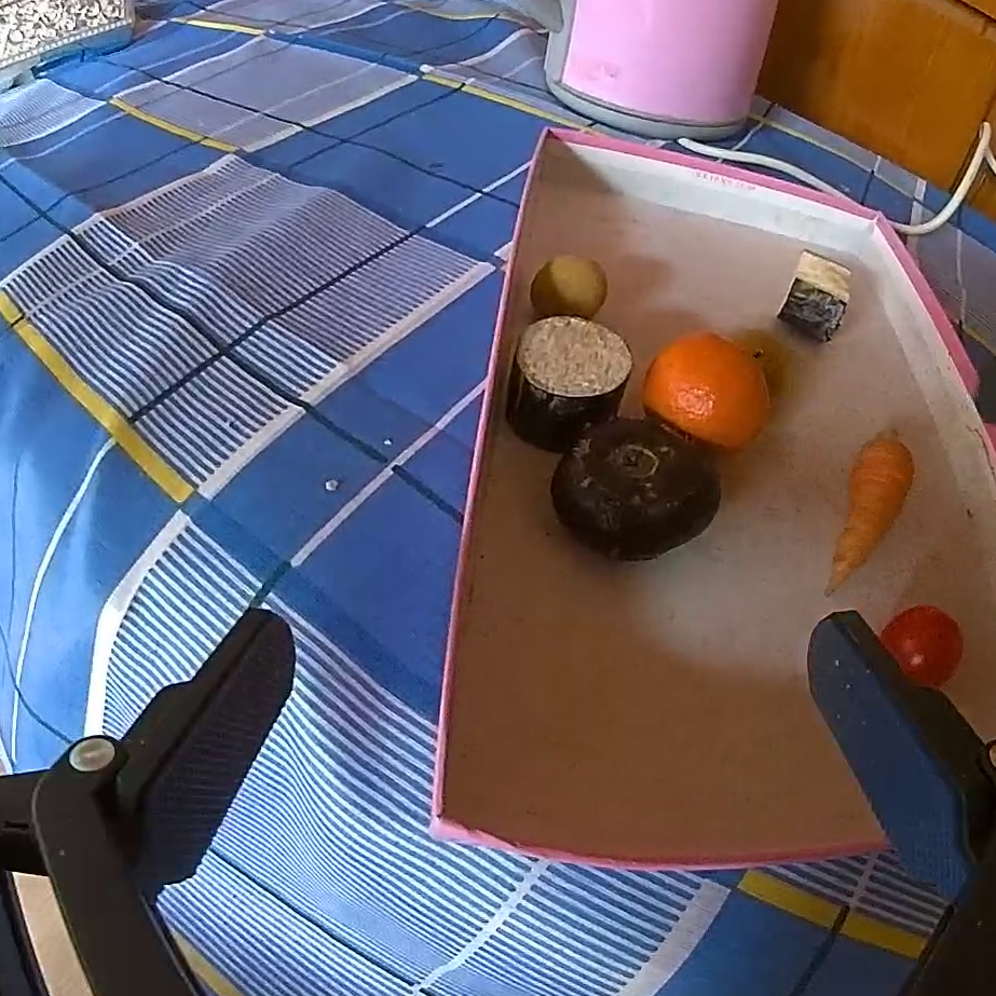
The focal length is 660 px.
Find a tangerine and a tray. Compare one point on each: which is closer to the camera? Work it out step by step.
Tangerine: at (707, 385), depth: about 18.6 cm
Tray: at (623, 711), depth: about 15.0 cm
Compare the depths: 15.0 < 18.6
Closer to the camera: tray
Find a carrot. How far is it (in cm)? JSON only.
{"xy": [881, 478], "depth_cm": 19.6}
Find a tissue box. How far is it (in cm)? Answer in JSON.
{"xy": [59, 5], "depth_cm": 35.8}
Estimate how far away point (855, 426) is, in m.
0.233
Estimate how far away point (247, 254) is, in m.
0.245
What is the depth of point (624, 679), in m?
0.156
